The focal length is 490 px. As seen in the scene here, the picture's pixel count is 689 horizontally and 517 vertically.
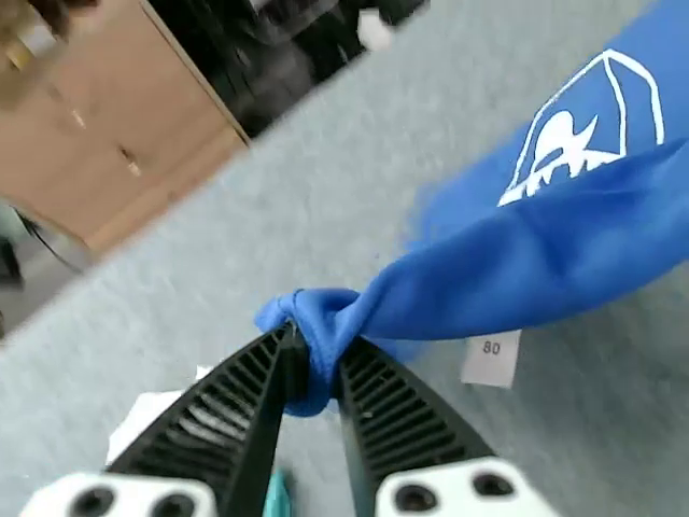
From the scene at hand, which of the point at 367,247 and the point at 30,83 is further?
the point at 30,83

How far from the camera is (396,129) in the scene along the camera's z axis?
1.676 feet

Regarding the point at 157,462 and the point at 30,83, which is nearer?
the point at 157,462

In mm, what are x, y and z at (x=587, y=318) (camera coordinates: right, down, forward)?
(186, 47, 358)

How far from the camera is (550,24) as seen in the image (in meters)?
0.49

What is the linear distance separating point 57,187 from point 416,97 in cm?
104.9

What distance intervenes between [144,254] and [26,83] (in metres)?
0.72

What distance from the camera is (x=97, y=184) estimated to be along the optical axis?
4.179ft

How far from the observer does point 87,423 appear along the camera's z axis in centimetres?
51.2

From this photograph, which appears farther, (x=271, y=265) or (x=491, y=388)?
(x=271, y=265)

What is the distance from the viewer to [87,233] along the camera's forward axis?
1356mm

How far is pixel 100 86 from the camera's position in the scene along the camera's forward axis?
1.12 meters

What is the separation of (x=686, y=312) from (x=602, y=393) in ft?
0.26

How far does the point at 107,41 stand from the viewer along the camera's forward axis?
3.512ft

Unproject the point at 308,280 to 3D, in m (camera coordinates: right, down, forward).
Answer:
(-0.022, 0.027, 0.476)

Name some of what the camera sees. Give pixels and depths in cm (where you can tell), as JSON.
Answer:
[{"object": "white tag", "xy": [492, 359], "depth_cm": 37.2}, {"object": "white logo", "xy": [581, 117]}]

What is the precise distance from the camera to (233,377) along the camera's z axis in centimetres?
10.6

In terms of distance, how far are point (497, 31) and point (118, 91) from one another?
936 mm
